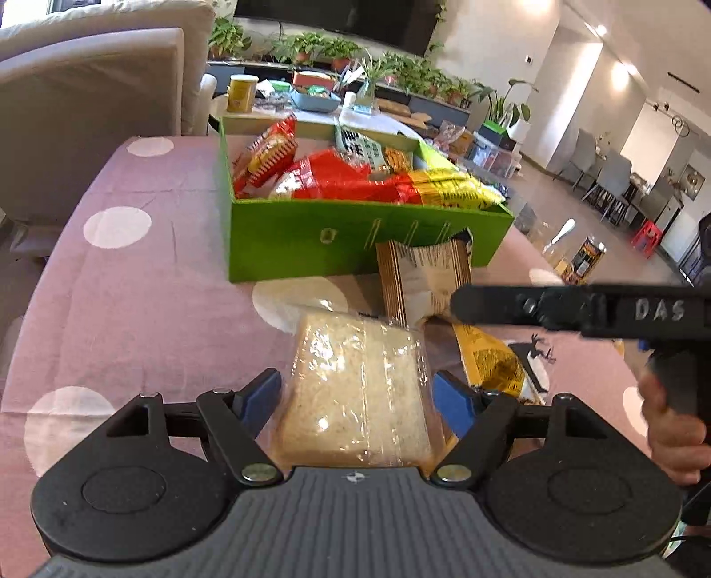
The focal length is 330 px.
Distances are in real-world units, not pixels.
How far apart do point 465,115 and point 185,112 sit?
273.8 centimetres

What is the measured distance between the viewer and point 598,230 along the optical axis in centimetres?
291.7

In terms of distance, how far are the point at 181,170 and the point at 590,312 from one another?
40.8 centimetres

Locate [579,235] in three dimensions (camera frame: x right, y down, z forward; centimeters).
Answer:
(203.3, -56.9, 248.3)

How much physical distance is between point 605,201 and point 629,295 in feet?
16.611

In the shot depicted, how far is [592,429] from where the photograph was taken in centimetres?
6.8

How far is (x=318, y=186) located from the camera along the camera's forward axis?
247mm

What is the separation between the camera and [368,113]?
117.6 centimetres

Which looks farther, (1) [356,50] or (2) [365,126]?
(1) [356,50]

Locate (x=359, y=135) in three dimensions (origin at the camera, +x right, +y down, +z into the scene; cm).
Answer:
(0.6, -19.5, 36.6)

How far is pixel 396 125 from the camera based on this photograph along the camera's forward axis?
1.150 meters

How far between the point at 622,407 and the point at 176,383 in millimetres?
396

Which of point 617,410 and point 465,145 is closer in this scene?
point 617,410

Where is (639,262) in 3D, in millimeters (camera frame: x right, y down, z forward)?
(3335, -421, 2834)

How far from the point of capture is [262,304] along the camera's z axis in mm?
230

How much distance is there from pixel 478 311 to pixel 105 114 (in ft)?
2.043

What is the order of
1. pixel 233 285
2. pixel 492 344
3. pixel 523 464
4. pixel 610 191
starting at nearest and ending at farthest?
pixel 523 464, pixel 492 344, pixel 233 285, pixel 610 191

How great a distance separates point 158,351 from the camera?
178mm

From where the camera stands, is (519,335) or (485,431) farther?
(519,335)

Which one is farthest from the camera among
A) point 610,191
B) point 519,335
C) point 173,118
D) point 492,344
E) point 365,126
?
point 610,191

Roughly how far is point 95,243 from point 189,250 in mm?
92

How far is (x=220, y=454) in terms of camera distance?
0.065 meters

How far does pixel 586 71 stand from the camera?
2643 millimetres
